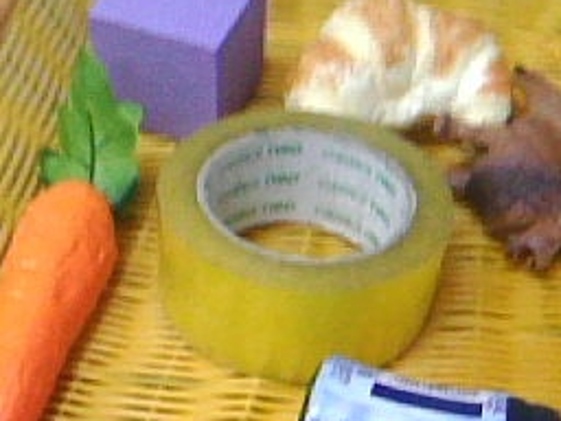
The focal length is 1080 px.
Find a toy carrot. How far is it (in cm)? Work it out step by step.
Position in the image: (62, 253)
Edge pixels: (3, 266), (97, 302)
Apparent size = sqrt((97 - 3)**2 + (302 - 266)**2) = 101 px
Physical size ~ 3.7 cm
Distance = focal length * physical size / apparent size = 1080 * 3.7 / 101 = 39.6 cm
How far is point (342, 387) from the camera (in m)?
0.34
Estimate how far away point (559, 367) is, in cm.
40.9
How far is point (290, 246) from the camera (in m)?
0.46
